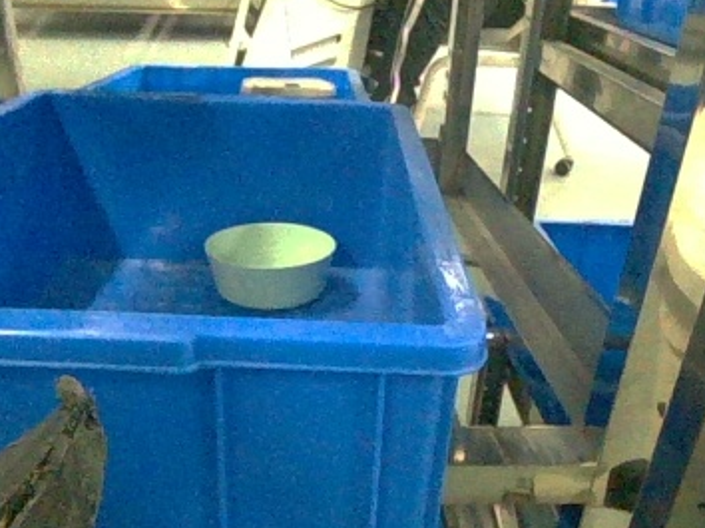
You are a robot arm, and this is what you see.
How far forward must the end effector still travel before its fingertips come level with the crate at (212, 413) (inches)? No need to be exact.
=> 7 inches ahead.
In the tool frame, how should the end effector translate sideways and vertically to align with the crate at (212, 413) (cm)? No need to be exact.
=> To center the crate at (212, 413) on the tool axis, the gripper moves 7 centimeters to the left and 15 centimeters down.
